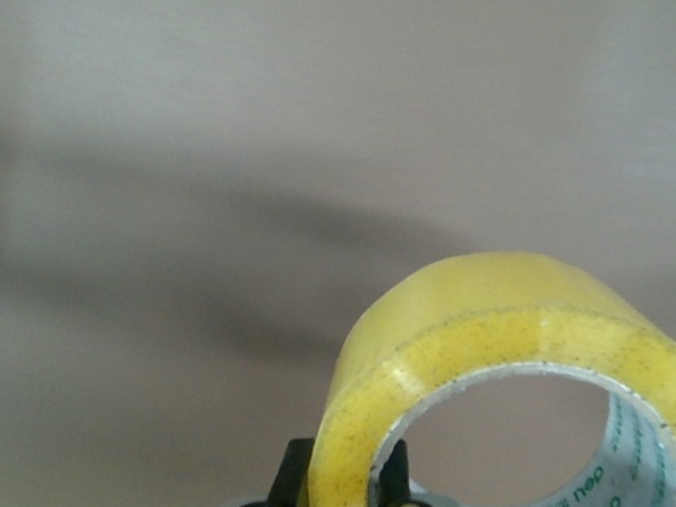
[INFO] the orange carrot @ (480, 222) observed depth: not visible
[INFO] viewer distance to pixel (297, 453): 15.1 cm
[INFO] tape pixel: (537, 351)
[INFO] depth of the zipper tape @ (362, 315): can't see any zipper tape
[INFO] more remote of pixel (465, 260) and pixel (590, 117): pixel (590, 117)
